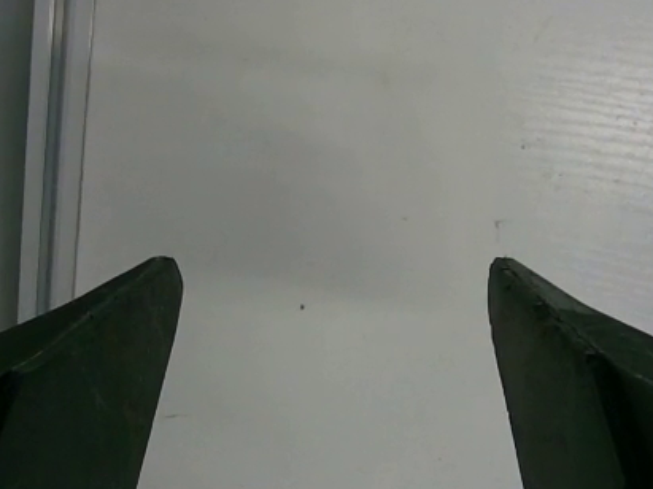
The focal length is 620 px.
what is distance of point (123, 340) to the camera
(A) 0.116 metres
(B) 0.057 metres
(C) 0.238 metres
(D) 0.028 metres
Answer:
(A) 0.116 metres
Is point (189, 427) in excess of 0.2 metres from the lens?
(A) No
(B) Yes
Answer:
(B) Yes
Compare point (24, 350) with point (331, 332): which one is closer to the camera?
(A) point (331, 332)
(B) point (24, 350)
Answer:
(B) point (24, 350)
How far away from the viewer does point (463, 475) sit?
(A) 0.277 metres
(B) 0.144 metres
Answer:
(A) 0.277 metres
Now find how far point (291, 205) is from point (521, 405).
(A) 0.158 metres
(B) 0.074 metres
(C) 0.035 metres
Answer:
(A) 0.158 metres
Does the camera see point (291, 205) from a shorter distance than point (521, 405)?
(A) No
(B) Yes
Answer:
(A) No
